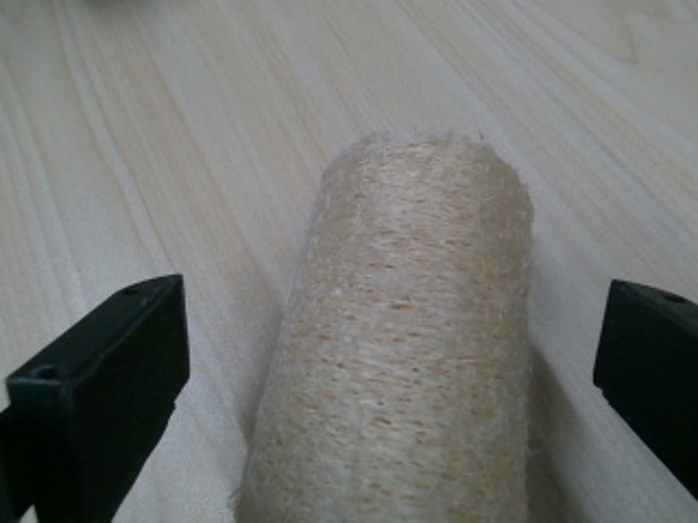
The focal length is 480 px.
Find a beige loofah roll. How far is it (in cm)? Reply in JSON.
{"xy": [387, 443], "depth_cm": 6.5}
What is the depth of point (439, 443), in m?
0.065
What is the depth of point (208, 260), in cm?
13.1
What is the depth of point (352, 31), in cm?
15.8
